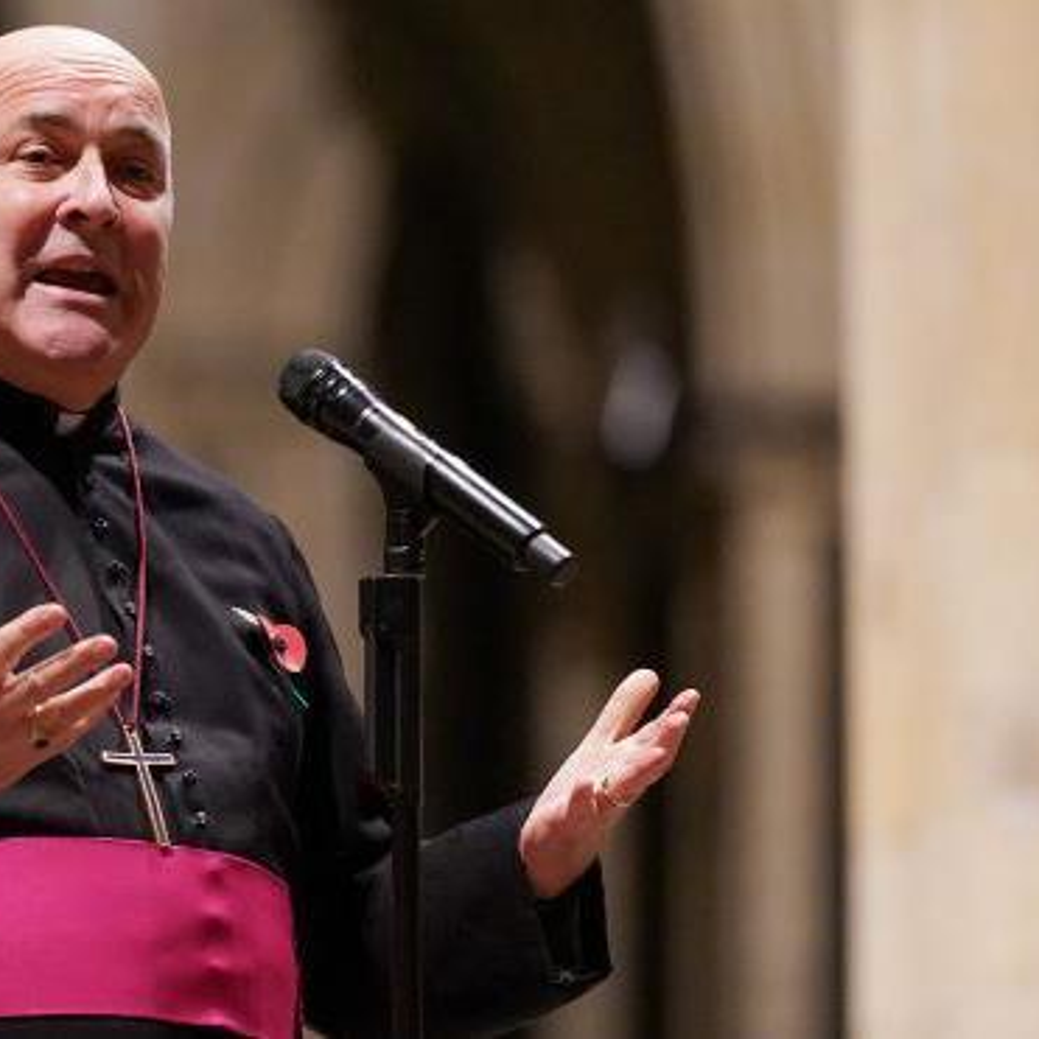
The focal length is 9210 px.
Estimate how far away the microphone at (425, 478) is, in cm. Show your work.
Opposite edges: (286, 361), (559, 579)
Physical size across the view ~ 26.0 cm
Size in pixels = sqrt((559 - 286)**2 + (579 - 361)**2) = 349 px
Distance from the camera = focal length * physical size / size in pixels = 9210 * 26.0 / 349 = 686.1 cm
